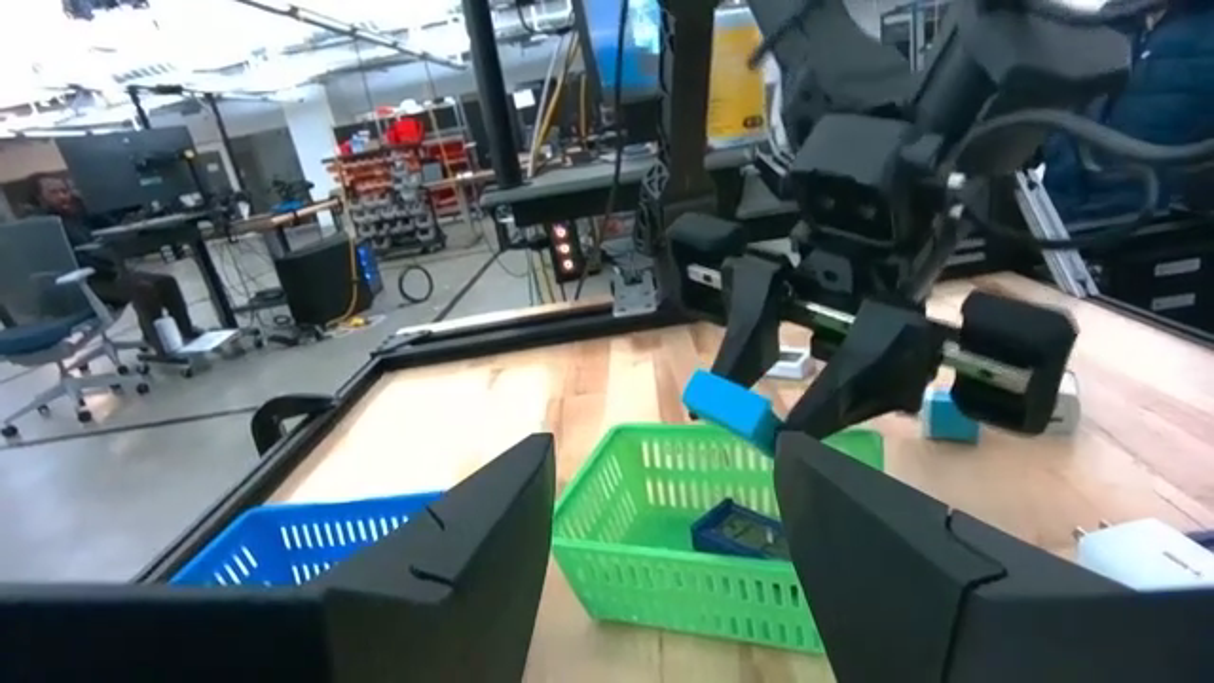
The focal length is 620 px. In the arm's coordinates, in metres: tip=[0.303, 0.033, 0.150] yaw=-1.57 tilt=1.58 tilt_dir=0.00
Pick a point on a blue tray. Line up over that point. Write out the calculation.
Blue tray: pixel (285, 541)
Going straight down, the gripper lands: below the image
Error right in the image ~ -0.224 m
Error up in the image ~ 0.192 m
Image right, in the arm's axes = (cos(yaw), sin(yaw)) = (cos(-1.57), sin(-1.57)) = (0.001, -1.000)
Image up, in the arm's axes = (-sin(yaw), cos(yaw)) = (1.000, 0.001)
Move = error right * image right + error up * image up = -0.224 * (0.001, -1.000) + 0.192 * (1.000, 0.001) = (0.192, 0.224) m
Target = tip + move = (0.303, 0.033) + (0.192, 0.224) = (0.495, 0.257) m
Distance to move = sqrt(0.192**2 + 0.224**2) = 0.295 m
Lined up before the move (within 0.02 m)? 0.295 >= 0.02, so no
